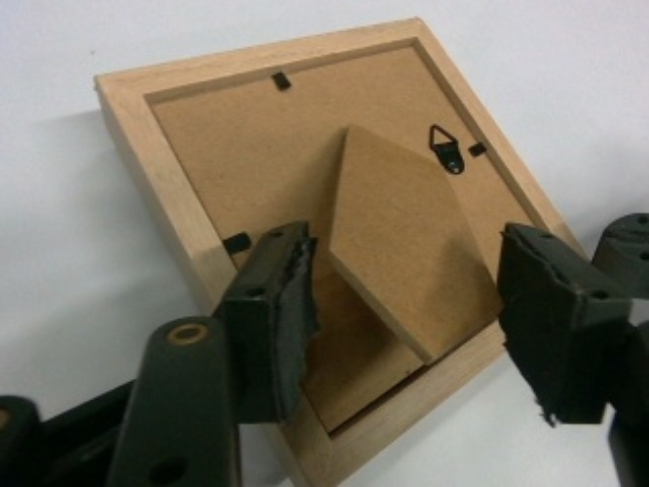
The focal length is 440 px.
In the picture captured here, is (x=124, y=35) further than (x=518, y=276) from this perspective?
Yes

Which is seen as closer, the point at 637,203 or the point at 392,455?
the point at 392,455

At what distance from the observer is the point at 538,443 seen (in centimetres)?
14.8

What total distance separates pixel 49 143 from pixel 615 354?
160 mm

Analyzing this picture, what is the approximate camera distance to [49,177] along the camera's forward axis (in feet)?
0.458

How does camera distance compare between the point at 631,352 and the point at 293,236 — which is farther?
the point at 293,236

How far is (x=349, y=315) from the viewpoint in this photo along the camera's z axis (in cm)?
11.9

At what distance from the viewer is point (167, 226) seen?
117 mm

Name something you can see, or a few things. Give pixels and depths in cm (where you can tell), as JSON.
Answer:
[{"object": "small black hanger", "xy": [447, 147]}, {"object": "fold-out stand", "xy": [396, 222], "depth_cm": 10.8}]

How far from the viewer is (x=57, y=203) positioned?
0.451 feet

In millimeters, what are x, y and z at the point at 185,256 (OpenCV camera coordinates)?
(-35, 3, 114)

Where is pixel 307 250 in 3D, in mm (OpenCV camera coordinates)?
(-3, 1, 91)

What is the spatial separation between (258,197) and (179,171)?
0.021 metres

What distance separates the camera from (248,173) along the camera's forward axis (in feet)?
0.419

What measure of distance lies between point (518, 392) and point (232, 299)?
0.128 metres

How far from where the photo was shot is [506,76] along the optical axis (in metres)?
0.221

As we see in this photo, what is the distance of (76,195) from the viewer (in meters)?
0.140

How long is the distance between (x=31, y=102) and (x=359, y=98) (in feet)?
0.343
